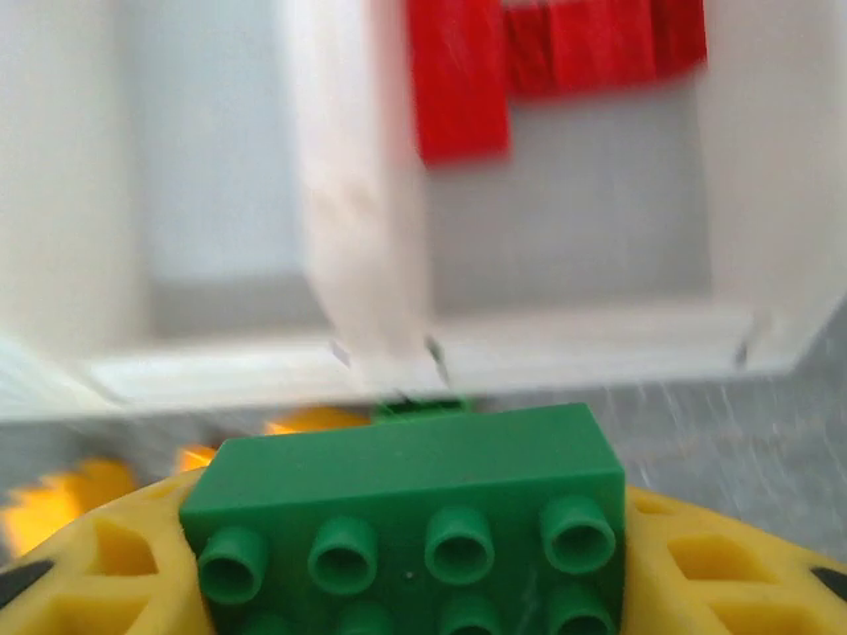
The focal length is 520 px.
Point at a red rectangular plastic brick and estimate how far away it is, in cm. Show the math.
Location: (457, 39)
Endpoints: (414, 83), (505, 75)
Apparent size = sqrt((505 - 414)**2 + (83 - 75)**2) = 91 px
Actual size ~ 3.0 cm
Depth = focal length * actual size / apparent size = 520 * 3.0 / 91 = 17.1 cm
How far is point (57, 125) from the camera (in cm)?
17.5
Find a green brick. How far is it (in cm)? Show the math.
Location: (459, 523)
Endpoints: (180, 519), (624, 519)
Apparent size = 624 - 180 = 444 px
Actual size ~ 5.9 cm
Depth = focal length * actual size / apparent size = 520 * 5.9 / 444 = 6.9 cm
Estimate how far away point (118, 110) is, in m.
0.203
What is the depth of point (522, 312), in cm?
19.5
